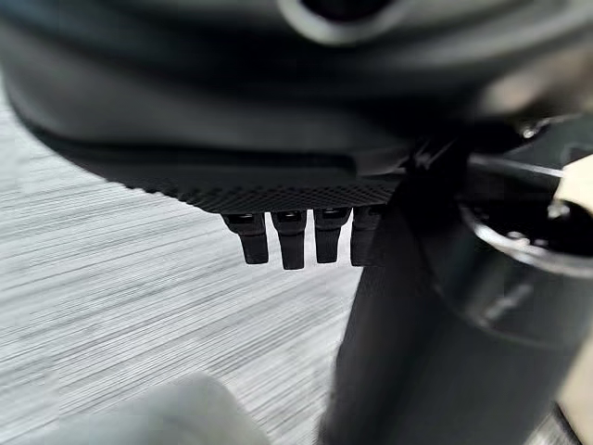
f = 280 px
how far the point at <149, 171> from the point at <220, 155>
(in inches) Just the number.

0.7

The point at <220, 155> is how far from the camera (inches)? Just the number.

2.4

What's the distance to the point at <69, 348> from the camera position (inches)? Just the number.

20.4

